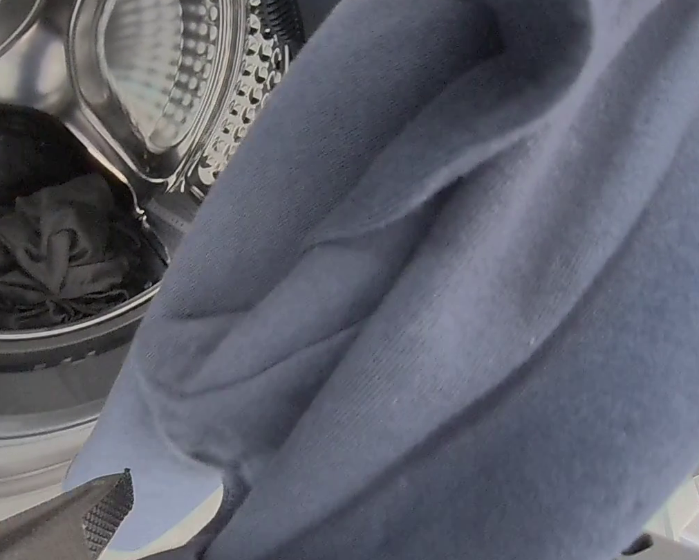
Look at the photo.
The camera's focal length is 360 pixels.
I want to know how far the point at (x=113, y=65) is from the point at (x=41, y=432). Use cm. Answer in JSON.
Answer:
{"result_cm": 36.0}
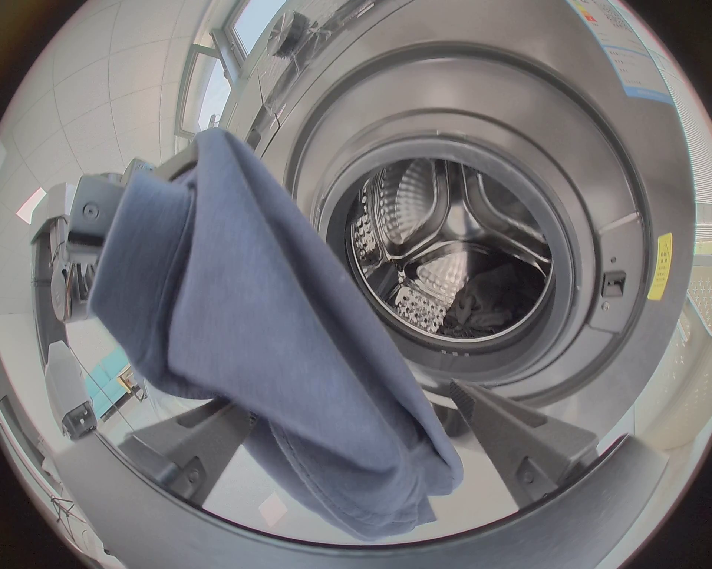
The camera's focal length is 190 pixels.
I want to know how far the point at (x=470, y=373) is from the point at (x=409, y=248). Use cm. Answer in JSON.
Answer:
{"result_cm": 36.8}
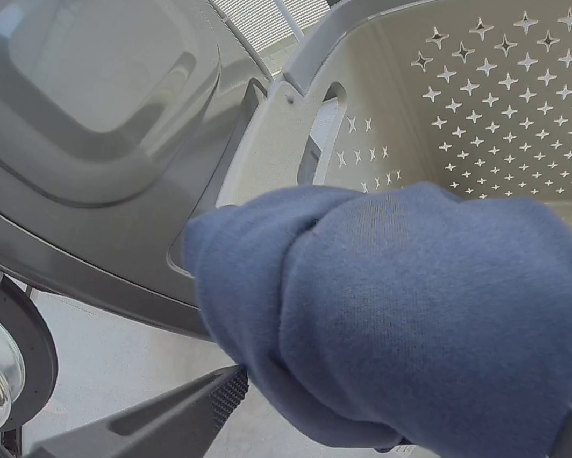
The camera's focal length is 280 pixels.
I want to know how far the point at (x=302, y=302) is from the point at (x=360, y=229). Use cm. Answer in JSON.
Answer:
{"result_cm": 2.4}
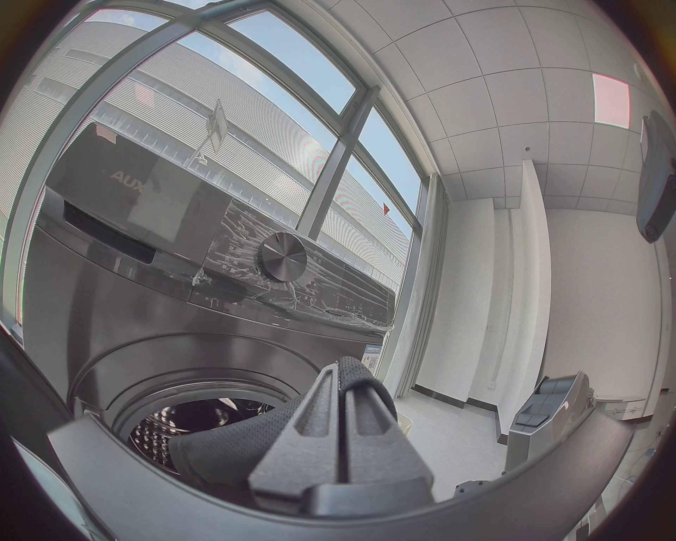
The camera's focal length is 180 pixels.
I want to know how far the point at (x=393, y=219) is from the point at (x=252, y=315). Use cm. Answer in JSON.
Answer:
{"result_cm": 192.8}
